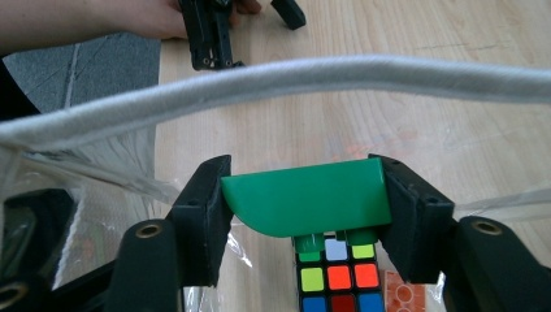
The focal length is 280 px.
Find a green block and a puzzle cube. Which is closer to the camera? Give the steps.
Green block: at (306, 198), depth ~ 8.3 cm
Puzzle cube: at (337, 276), depth ~ 18.8 cm
Comparison: 8.3 < 18.8
Answer: green block
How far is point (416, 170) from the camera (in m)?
0.27
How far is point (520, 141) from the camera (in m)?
0.28
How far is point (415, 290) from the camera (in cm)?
21.5
